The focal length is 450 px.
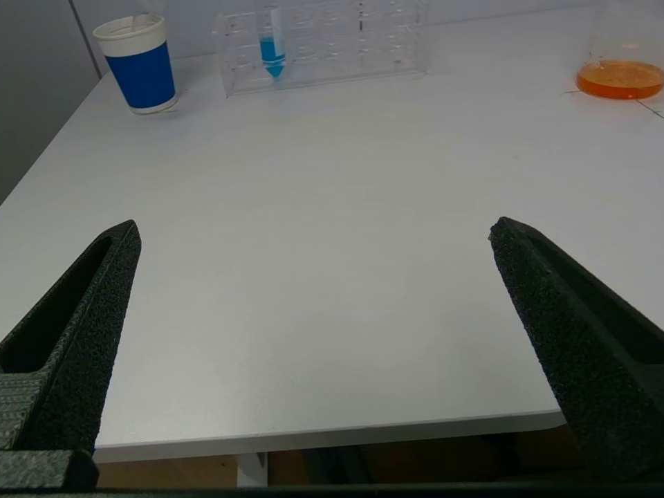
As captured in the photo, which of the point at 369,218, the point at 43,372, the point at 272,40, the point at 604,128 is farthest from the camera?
the point at 272,40

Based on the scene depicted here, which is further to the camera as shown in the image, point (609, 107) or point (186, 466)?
point (609, 107)

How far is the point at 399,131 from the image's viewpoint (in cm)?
42.3

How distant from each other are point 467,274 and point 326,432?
0.13 m

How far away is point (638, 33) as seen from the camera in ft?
1.36

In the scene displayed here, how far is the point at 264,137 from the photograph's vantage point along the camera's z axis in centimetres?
43.5

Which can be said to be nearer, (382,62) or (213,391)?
(213,391)

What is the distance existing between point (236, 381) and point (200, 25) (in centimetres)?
58.0

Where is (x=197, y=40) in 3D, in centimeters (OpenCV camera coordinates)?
(-20.3, -31.4, 64.8)

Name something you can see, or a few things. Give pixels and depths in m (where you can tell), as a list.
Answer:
- glass beaker [621,62]
- blue-banded paper cup [139,65]: 0.455 m

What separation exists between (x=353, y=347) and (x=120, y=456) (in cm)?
13.6

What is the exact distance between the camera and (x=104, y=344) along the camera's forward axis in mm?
91

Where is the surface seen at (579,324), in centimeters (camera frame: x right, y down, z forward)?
(4.6, 1.4, 8.9)

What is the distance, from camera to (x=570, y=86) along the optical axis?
0.46 m

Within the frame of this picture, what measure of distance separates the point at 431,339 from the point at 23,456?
0.723ft

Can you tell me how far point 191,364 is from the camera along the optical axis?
0.25 m

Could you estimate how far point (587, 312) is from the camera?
9.0 centimetres

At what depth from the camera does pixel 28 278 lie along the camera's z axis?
1.009ft
